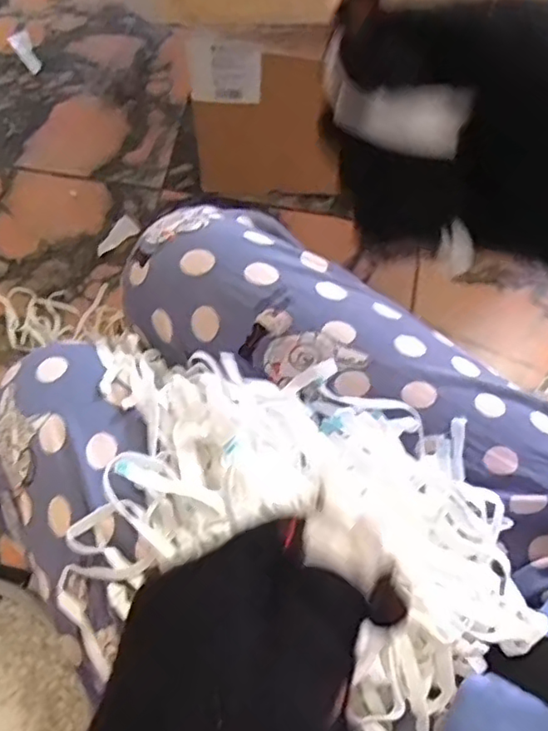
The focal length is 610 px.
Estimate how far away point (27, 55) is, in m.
1.054
